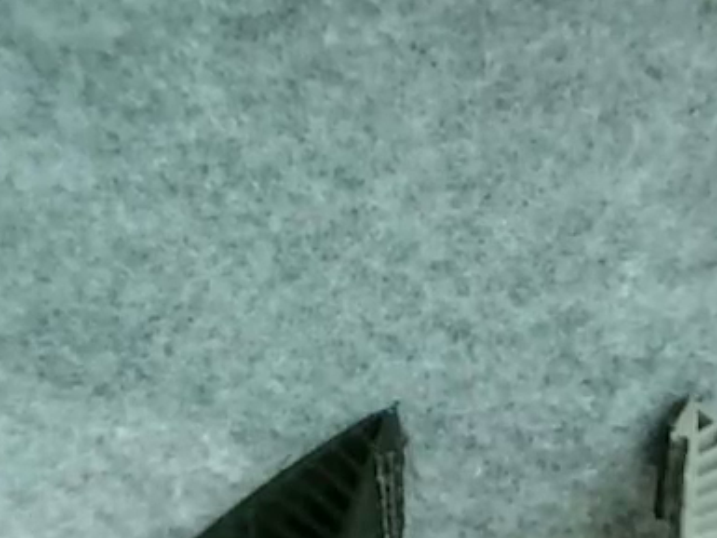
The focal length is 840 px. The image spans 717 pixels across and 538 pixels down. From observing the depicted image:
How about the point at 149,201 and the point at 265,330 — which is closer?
the point at 265,330

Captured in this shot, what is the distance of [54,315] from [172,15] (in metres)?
0.051

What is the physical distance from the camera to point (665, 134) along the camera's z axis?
0.372 feet

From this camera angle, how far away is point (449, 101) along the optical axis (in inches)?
4.63

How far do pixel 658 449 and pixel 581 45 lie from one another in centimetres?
5.6

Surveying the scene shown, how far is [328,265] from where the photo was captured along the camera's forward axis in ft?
0.362

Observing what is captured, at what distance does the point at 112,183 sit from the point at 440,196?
5.0cm

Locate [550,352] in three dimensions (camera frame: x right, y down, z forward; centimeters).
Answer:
(2.7, 1.2, 11.8)

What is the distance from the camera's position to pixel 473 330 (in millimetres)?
121

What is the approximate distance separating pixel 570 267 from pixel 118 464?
0.225 feet

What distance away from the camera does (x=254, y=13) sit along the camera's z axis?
0.116 metres

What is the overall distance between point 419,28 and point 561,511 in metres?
0.069

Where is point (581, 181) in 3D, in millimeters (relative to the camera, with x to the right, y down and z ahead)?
(31, -12, 116)

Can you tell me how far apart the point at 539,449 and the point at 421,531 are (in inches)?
0.79

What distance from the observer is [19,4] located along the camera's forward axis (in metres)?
0.119

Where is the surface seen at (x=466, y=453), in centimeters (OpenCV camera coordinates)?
(1.4, 2.5, 11.2)

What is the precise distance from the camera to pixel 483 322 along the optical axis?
0.395 feet

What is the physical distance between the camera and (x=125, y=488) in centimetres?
12.0

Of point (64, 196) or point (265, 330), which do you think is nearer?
point (265, 330)

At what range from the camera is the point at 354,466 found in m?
0.125
